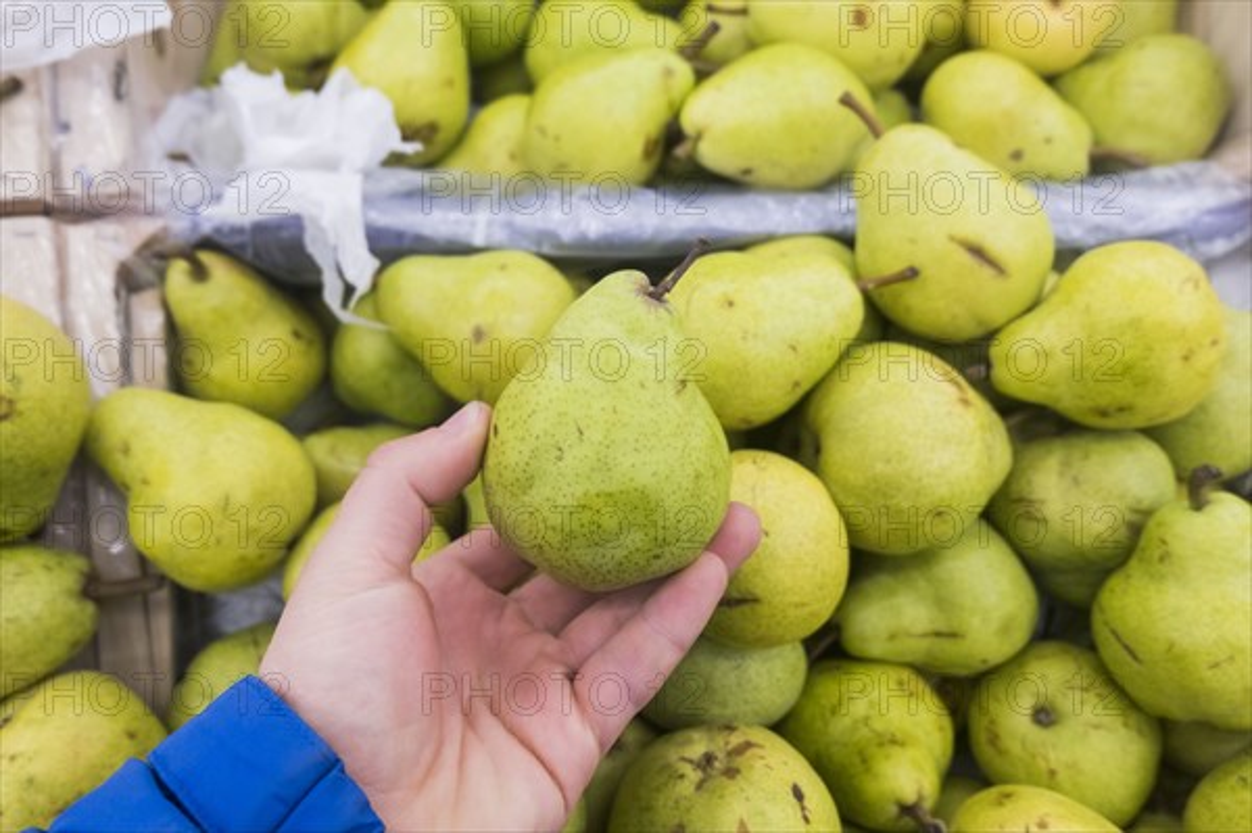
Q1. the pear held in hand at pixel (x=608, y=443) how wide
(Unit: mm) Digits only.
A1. 72

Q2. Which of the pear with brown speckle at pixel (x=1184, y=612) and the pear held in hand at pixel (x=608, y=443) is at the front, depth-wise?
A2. pear held in hand

